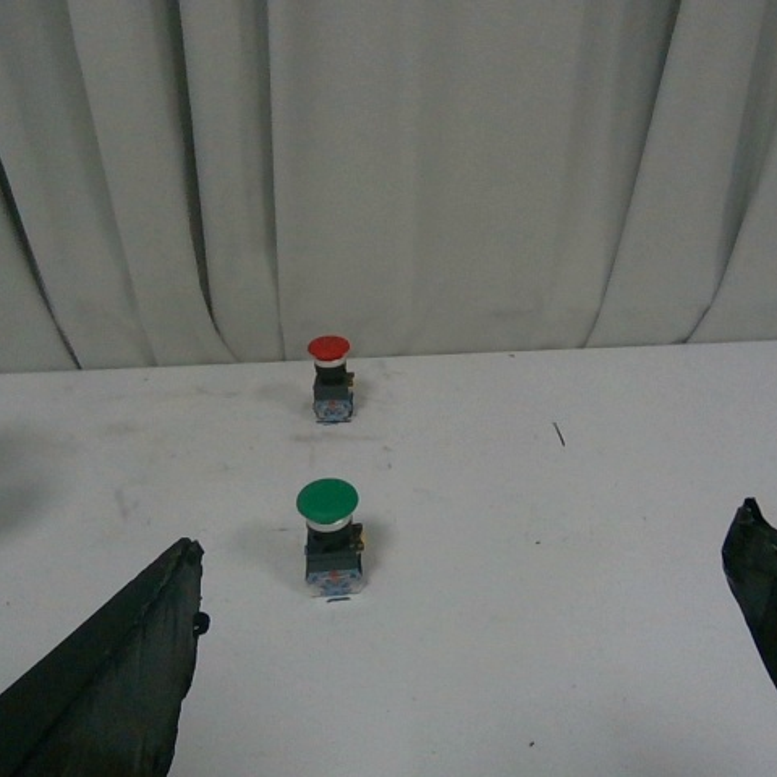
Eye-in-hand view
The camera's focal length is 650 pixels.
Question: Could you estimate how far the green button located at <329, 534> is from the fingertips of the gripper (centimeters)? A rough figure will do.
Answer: Approx. 30 centimeters.

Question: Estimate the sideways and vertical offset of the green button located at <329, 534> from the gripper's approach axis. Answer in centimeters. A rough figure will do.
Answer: 4 centimeters left, 20 centimeters down.

